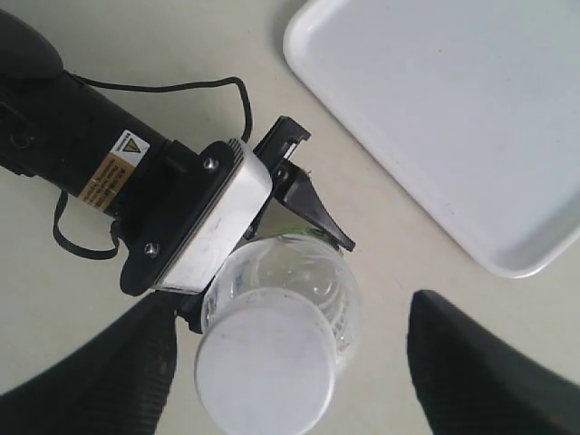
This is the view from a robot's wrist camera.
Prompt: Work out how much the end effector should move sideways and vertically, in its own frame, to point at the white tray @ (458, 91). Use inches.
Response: right 5.1 in and up 1.3 in

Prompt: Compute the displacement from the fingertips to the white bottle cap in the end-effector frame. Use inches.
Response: left 0.3 in, down 0.3 in and back 0.1 in

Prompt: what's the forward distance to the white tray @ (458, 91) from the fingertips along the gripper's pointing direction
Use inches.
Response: 9.8 in

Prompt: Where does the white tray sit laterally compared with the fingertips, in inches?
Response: right 5.1 in

